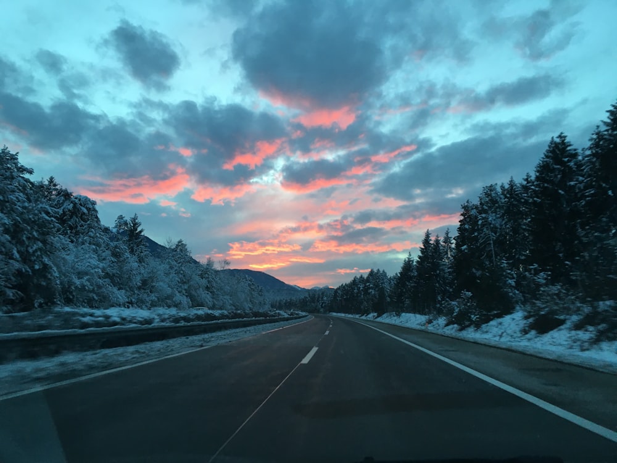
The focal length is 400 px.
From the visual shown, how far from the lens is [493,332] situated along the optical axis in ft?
68.0

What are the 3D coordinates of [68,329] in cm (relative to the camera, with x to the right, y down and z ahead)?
(-756, 308, 1255)

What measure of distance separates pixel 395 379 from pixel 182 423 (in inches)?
190

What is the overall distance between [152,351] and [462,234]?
52.5 meters

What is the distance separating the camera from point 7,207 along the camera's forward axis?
67.6 ft

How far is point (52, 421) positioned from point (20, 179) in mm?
21726

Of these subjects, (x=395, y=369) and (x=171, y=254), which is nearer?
(x=395, y=369)

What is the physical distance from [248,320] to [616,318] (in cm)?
2533

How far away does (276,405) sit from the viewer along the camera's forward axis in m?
6.27

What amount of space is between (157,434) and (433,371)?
687 cm

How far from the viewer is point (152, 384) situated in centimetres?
777

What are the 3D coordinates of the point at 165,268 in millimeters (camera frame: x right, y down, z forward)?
(-19322, 5028, 53688)

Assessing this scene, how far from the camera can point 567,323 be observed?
16141 millimetres

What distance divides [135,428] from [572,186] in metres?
36.2

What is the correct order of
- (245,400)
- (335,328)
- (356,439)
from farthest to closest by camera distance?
(335,328)
(245,400)
(356,439)

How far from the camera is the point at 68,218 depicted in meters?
37.6

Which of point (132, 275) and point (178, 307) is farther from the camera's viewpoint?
point (178, 307)

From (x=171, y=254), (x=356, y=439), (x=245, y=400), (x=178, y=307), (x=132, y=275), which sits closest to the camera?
(x=356, y=439)

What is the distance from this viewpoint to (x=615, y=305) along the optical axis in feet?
43.4

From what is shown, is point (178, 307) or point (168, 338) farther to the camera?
point (178, 307)

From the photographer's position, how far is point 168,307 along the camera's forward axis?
49.2 meters

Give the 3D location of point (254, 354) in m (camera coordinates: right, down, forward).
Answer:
(-1.75, 3.98, 12.95)

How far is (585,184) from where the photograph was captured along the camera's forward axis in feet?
97.1
